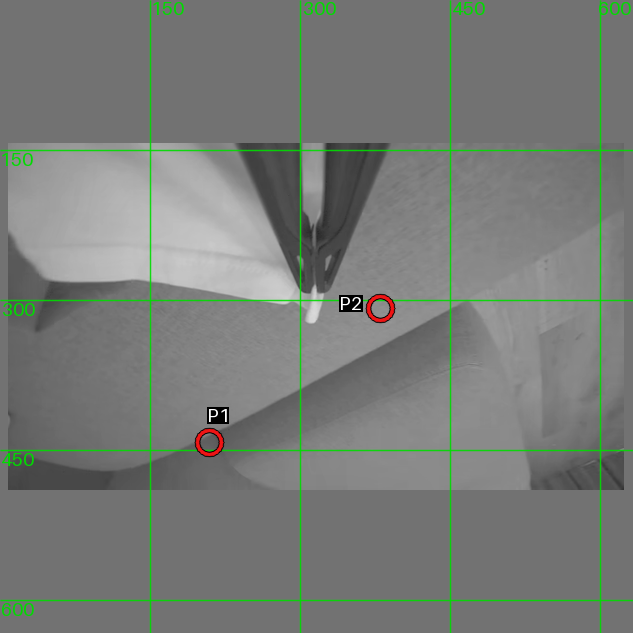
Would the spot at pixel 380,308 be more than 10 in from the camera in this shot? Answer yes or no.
no

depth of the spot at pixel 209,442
20.5 in

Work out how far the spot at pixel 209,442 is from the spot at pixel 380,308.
21.1 in

